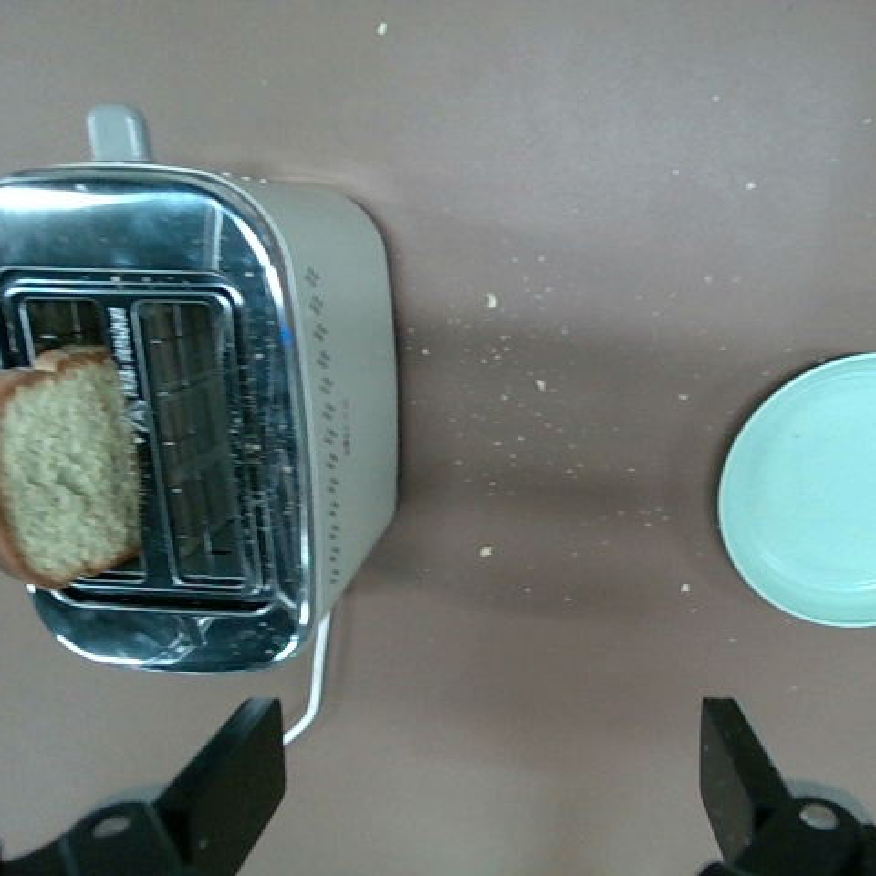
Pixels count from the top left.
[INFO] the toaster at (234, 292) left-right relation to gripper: Left
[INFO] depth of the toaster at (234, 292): 11.9 inches
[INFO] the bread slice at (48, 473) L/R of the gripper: Left
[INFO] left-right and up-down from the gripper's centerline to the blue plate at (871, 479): Right 9.5 inches / up 0.4 inches
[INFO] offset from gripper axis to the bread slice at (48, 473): Left 8.2 inches / up 1.4 inches
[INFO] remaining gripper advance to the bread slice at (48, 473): 5.9 inches
